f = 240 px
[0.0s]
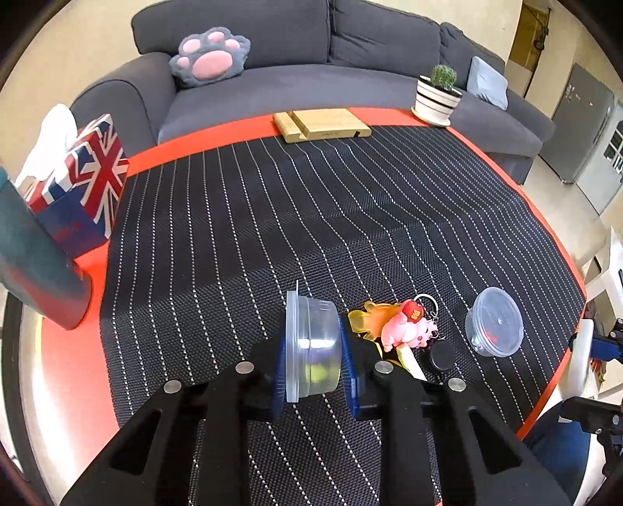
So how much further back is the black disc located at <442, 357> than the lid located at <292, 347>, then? 48 millimetres
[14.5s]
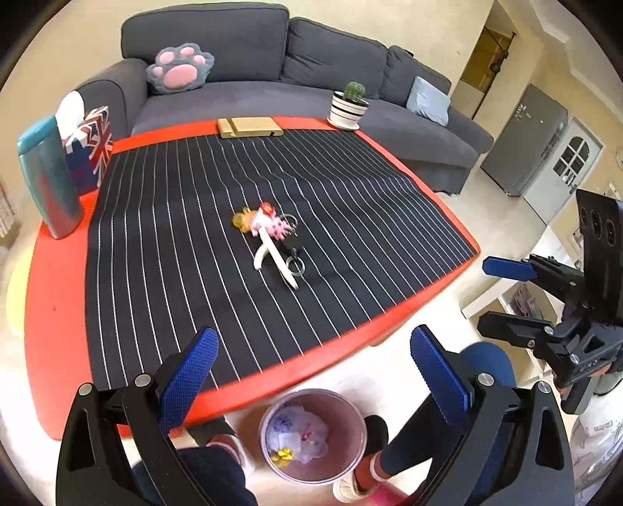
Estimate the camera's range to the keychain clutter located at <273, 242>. 241 millimetres
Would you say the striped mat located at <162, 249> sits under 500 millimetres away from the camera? Yes
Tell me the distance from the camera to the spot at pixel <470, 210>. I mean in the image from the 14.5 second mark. 1592 millimetres
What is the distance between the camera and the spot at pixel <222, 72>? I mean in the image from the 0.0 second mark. 558 millimetres
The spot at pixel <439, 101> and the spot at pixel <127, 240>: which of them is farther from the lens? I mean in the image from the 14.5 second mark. The spot at pixel <439, 101>
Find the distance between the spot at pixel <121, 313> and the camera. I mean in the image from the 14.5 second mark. 169 millimetres
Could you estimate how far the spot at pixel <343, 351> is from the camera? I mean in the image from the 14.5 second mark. 212 millimetres
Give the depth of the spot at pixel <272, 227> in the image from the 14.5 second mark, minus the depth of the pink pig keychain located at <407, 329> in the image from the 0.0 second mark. 121 millimetres
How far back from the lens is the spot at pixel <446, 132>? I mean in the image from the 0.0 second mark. 378 millimetres
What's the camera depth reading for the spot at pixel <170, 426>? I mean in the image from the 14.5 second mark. 57 millimetres
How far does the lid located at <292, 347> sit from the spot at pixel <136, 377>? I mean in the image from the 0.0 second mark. 133 millimetres
